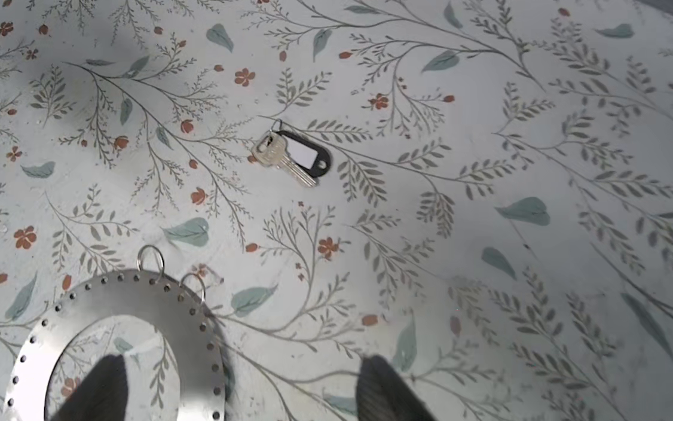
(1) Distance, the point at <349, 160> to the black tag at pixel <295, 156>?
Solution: 3.9 cm
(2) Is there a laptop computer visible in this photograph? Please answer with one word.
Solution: No
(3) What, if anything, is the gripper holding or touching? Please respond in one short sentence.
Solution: The gripper does not appear to be holding or touching any object.
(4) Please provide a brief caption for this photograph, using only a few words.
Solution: Tabletop scene viewed from a gripper camera
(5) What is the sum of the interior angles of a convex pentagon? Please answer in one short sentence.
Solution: The interior angles of a convex pentagon sum to 540 degrees.
